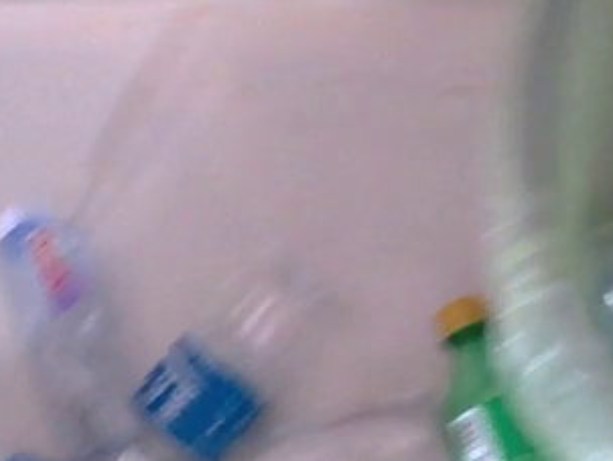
1. Quick check: is the white-labelled bottle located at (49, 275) less than 2.2 centimeters wide? Reply YES or NO.
NO.
2. Considering only horizontal position, should the white-labelled bottle be moved right or left to be centred in the frame?
Right.
